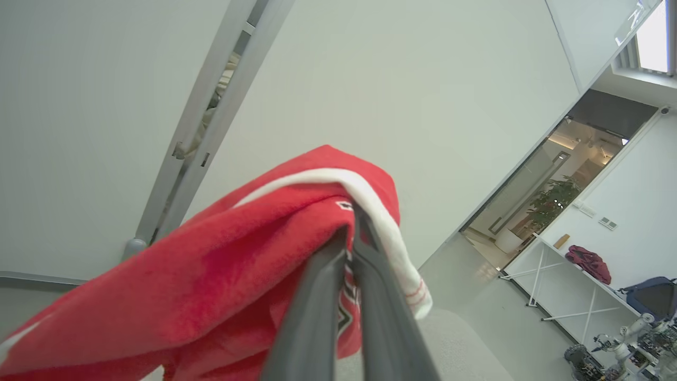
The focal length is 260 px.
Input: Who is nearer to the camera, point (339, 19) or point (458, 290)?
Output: point (339, 19)
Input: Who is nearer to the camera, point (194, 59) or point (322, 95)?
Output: point (194, 59)
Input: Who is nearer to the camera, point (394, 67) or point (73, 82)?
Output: point (73, 82)
